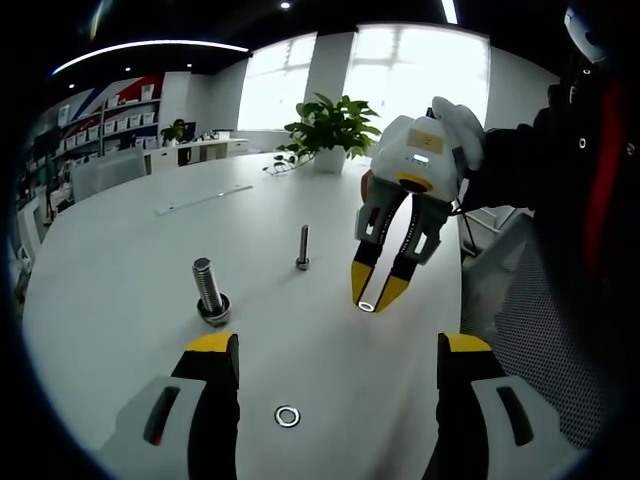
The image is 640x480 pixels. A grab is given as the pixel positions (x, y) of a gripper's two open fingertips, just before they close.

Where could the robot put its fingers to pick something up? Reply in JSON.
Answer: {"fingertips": [[191, 275], [233, 305]]}

